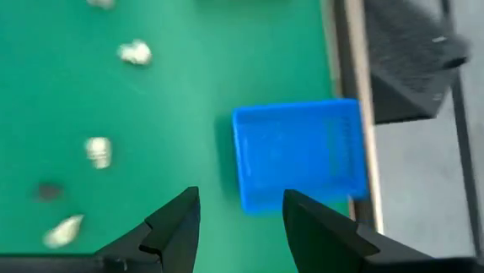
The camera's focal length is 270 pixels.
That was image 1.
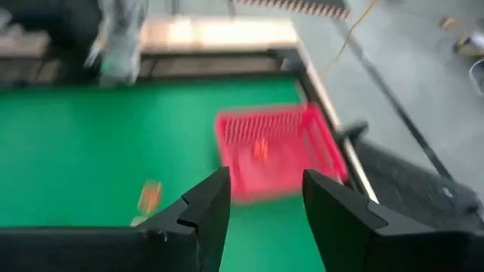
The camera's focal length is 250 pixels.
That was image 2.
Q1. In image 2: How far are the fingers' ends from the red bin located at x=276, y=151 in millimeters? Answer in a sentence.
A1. Distance is 269 mm.

